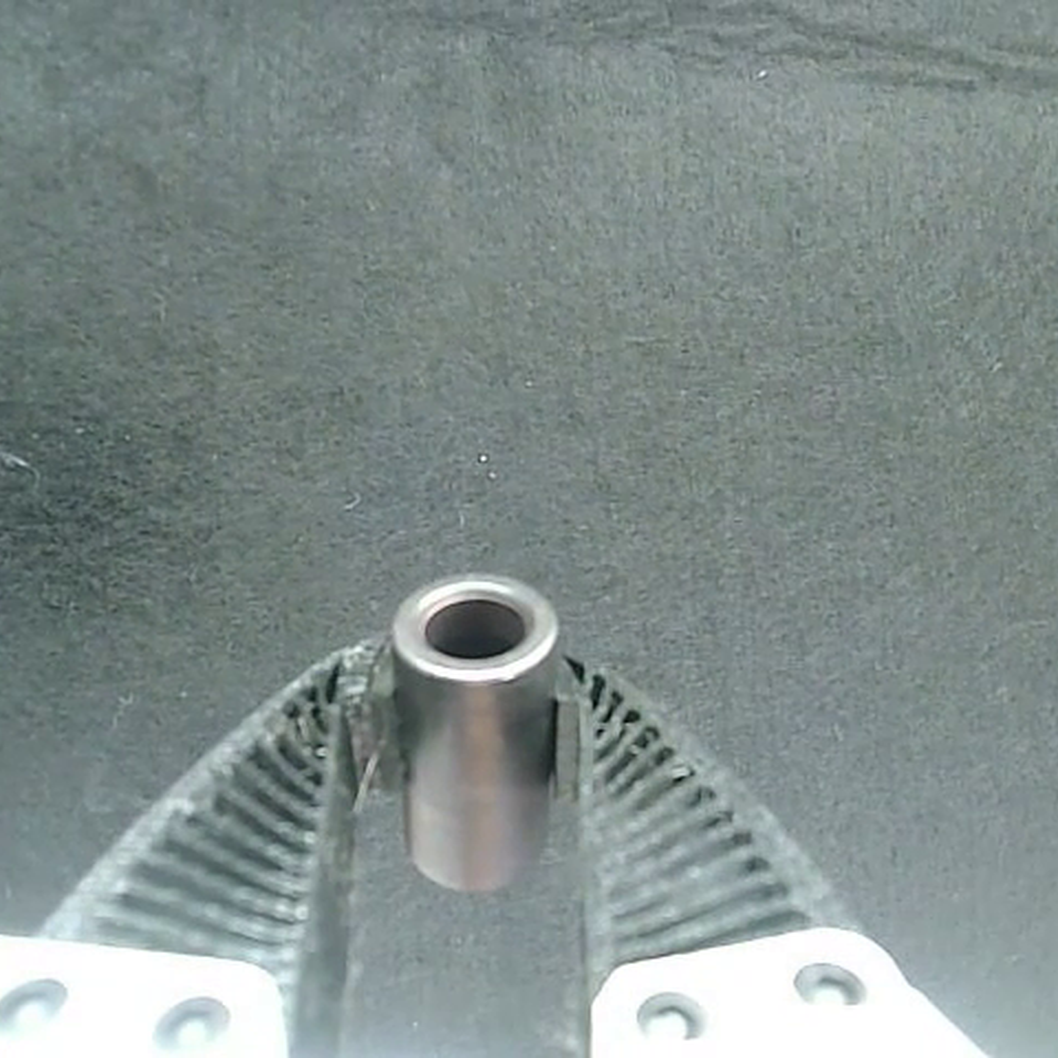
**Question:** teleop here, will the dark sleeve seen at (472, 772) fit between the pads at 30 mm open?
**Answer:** yes

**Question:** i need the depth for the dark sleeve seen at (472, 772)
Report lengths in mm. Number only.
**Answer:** 119

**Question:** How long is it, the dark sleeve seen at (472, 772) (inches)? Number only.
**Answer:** 1.6

